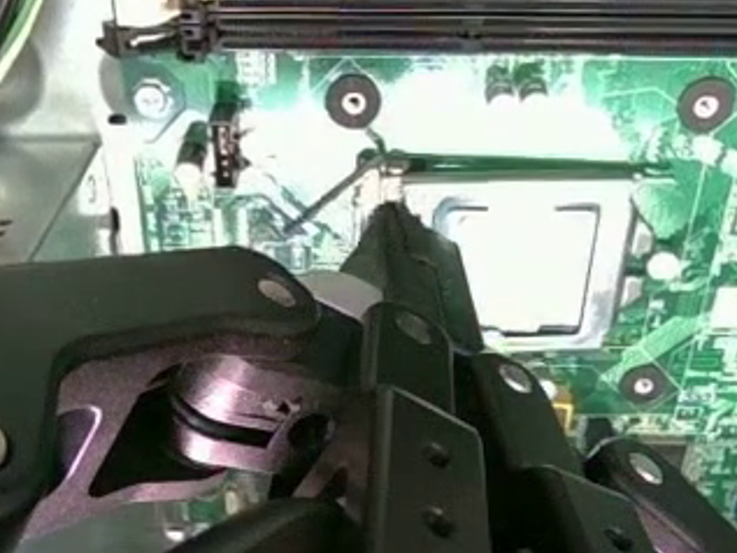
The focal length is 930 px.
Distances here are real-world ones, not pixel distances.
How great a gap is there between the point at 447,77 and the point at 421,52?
0.033ft

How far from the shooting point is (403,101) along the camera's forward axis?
200 millimetres

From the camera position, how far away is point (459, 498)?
0.295 ft

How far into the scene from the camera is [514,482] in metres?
0.106

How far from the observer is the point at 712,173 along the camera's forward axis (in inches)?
8.23

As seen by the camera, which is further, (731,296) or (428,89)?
(731,296)

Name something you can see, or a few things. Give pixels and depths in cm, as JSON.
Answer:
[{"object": "cpu", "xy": [524, 259], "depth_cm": 21.4}]

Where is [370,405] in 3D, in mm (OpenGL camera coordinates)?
(0, -14, -101)

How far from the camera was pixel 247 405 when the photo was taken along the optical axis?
0.114m

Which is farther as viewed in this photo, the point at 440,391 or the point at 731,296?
the point at 731,296

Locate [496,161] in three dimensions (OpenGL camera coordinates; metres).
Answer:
(0.028, 0.025, -0.208)

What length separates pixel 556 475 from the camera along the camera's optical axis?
4.07 inches

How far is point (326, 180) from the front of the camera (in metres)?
0.210

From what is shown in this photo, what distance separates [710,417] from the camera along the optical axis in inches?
9.66

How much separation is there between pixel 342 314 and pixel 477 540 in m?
0.050

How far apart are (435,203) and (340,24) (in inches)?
1.77

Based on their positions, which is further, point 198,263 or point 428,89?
point 428,89
